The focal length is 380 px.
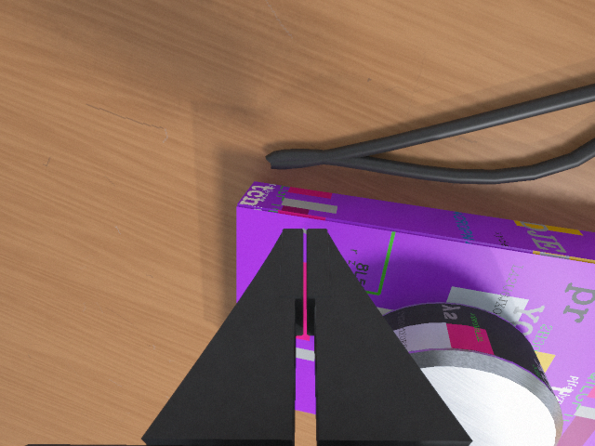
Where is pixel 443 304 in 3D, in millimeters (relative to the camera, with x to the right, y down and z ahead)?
(62, 34, 159)

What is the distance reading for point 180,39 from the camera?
15.9 centimetres

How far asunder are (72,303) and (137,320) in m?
0.046

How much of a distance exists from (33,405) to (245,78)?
346 mm

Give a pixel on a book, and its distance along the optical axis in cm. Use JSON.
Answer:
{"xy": [448, 269], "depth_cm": 15.7}

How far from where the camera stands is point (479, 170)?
0.158 m

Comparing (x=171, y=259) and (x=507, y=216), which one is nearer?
(x=507, y=216)

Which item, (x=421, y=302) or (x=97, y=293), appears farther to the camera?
(x=97, y=293)

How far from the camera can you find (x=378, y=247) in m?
0.159

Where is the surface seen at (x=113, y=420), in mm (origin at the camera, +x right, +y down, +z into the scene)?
(-154, 165, 315)

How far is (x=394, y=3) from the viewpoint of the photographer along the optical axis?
13.9 centimetres

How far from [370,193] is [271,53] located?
0.075m

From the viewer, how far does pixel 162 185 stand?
196mm

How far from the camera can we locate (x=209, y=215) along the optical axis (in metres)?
0.199

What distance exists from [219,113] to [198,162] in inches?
1.08

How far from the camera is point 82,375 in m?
0.292

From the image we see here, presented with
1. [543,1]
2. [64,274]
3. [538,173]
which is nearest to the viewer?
[543,1]

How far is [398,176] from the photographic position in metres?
0.166

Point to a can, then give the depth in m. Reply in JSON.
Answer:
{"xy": [482, 373], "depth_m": 0.135}
